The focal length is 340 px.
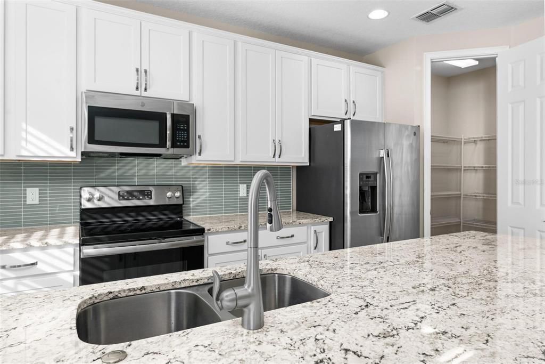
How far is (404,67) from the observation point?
3.49 metres

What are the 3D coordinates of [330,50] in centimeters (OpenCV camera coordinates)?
(64, -147, 374)

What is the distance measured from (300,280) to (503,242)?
4.17 feet

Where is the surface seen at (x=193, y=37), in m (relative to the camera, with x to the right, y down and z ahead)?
(-0.61, -1.11, 2.59)

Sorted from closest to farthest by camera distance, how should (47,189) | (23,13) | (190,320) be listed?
1. (190,320)
2. (23,13)
3. (47,189)

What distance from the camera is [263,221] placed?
104 inches

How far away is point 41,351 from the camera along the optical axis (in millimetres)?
667

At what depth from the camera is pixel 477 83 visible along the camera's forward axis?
4680 mm

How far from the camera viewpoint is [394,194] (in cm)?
302

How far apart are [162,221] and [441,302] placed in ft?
7.06

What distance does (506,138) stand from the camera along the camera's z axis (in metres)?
2.95

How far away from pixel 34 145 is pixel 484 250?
2580 mm

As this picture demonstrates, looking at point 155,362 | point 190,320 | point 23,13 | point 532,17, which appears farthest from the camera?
point 532,17

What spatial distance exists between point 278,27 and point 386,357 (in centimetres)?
309

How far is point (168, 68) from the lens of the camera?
248 cm

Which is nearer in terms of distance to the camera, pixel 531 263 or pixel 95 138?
pixel 531 263

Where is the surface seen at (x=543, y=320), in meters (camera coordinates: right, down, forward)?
(0.67, 0.34, 0.84)

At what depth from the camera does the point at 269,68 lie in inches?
115

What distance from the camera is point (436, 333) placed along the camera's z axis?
0.76 meters

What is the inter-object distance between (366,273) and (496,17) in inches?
117

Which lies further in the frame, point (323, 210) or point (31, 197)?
point (323, 210)

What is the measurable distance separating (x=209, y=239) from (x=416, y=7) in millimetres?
2510

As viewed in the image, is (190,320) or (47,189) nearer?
(190,320)
